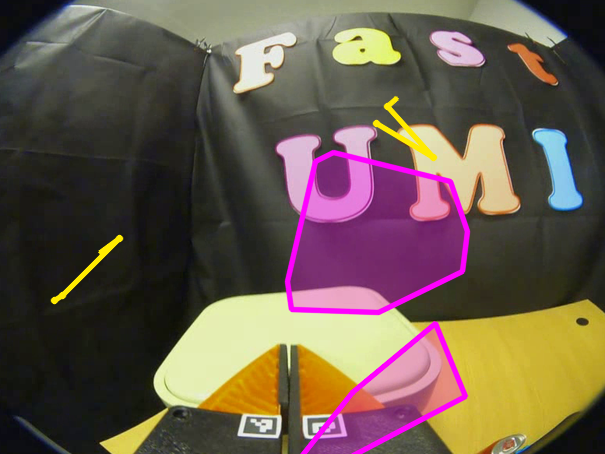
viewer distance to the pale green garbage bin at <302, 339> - 7.3 inches.
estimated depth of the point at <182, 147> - 29.7 inches.
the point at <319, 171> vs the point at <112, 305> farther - The point at <319, 171>.
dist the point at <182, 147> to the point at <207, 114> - 8.2 inches.
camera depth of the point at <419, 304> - 25.3 inches.
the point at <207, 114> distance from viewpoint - 32.7 inches.
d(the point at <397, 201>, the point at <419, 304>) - 13.8 inches.
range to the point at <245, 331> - 8.1 inches.
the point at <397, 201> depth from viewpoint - 24.8 inches.
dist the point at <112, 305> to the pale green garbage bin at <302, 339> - 22.0 inches.
